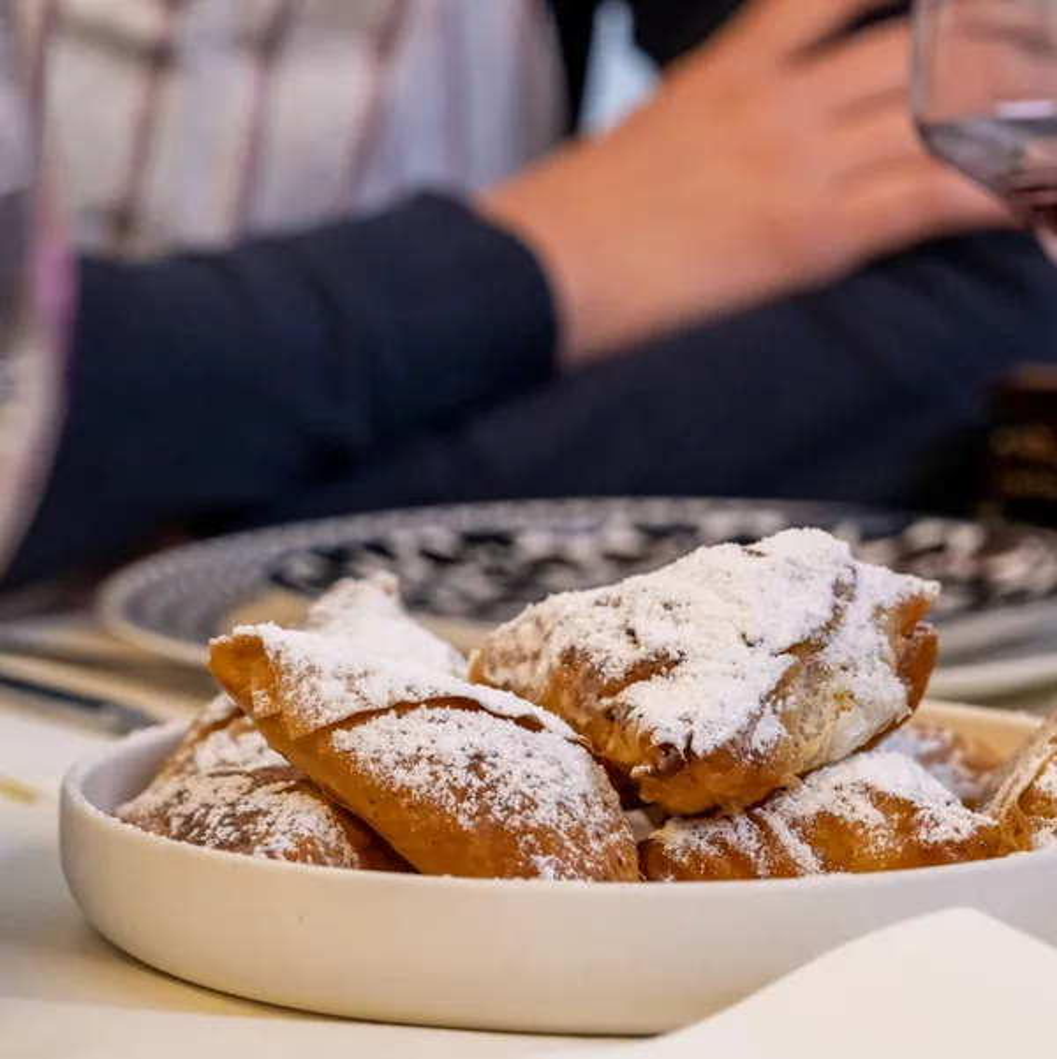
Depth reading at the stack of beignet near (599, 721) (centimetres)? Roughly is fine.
48

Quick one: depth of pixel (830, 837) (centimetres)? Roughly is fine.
47

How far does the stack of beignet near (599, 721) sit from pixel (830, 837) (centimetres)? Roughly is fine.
5

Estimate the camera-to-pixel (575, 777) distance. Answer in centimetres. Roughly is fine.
47

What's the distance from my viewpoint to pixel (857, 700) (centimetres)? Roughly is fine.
48

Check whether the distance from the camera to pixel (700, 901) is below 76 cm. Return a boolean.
True

